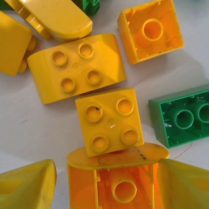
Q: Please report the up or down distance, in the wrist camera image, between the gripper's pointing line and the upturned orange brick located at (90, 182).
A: down: 0.6 cm
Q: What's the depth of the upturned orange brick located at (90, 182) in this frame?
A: 9.2 cm
